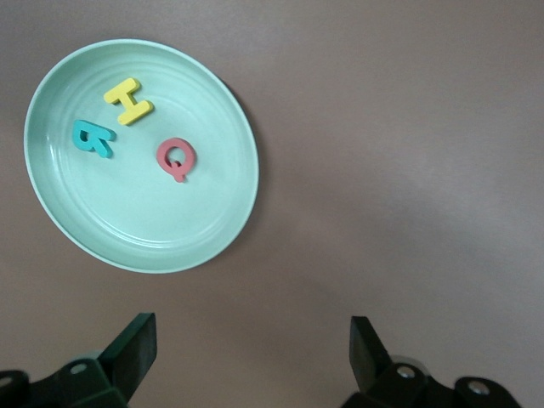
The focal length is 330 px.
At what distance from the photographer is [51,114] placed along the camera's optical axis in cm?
27.8

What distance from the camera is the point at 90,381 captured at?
0.319ft

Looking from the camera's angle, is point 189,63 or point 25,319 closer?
point 189,63

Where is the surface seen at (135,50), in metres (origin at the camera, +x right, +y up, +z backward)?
(-0.110, 0.124, -0.258)

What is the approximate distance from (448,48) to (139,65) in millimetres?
254

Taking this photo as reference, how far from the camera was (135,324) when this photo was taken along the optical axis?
13.6 cm

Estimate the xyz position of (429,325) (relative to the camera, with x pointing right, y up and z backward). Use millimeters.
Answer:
(167, -126, -352)

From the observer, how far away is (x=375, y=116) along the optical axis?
0.29 meters

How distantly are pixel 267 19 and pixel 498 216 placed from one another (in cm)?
27.6

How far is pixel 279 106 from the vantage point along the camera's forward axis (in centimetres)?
28.6

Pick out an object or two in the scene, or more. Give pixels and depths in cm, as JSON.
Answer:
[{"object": "mint green plate", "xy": [171, 246], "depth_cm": 31.6}, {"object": "teal letter", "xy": [92, 138], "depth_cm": 28.7}]

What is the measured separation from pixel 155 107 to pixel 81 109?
0.06 meters

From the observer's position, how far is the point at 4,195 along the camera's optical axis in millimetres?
318

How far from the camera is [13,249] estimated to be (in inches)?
13.24

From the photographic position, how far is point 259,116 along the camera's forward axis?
28.9cm

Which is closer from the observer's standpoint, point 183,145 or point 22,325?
point 183,145

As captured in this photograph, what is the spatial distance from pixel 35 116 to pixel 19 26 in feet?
0.25
